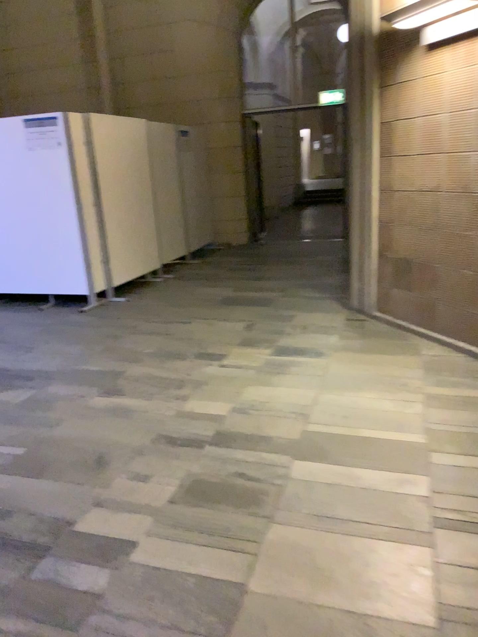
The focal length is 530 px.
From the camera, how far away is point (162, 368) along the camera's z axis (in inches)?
149

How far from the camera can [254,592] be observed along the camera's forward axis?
1.73 metres

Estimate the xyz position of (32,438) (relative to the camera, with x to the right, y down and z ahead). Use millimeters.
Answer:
(-1114, 685, 2875)

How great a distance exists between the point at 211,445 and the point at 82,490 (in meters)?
0.65

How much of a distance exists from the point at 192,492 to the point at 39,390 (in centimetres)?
170

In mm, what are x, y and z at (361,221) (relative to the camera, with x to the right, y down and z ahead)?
(1043, -763, 4496)

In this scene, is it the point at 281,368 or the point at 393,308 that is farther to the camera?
the point at 393,308

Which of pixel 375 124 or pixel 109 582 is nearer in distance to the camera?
pixel 109 582

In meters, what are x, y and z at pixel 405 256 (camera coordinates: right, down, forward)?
(1.31, -0.43, 4.13)

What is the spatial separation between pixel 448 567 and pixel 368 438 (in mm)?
885

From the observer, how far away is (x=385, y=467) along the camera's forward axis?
2.38 metres

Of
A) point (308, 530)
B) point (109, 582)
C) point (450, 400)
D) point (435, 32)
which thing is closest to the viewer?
point (109, 582)

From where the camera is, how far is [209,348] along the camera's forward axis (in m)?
4.12

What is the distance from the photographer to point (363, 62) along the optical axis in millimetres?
4242

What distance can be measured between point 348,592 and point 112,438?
1.53 meters

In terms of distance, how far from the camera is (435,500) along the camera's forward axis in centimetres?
214

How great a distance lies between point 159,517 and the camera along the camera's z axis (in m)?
2.13

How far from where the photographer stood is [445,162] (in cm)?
358

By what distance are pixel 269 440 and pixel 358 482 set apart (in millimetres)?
543

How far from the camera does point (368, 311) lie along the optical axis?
4.67 m

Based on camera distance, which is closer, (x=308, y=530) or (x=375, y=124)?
(x=308, y=530)

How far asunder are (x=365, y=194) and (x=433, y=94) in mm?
959

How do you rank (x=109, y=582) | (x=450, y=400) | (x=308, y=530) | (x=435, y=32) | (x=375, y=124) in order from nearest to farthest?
(x=109, y=582) < (x=308, y=530) < (x=450, y=400) < (x=435, y=32) < (x=375, y=124)
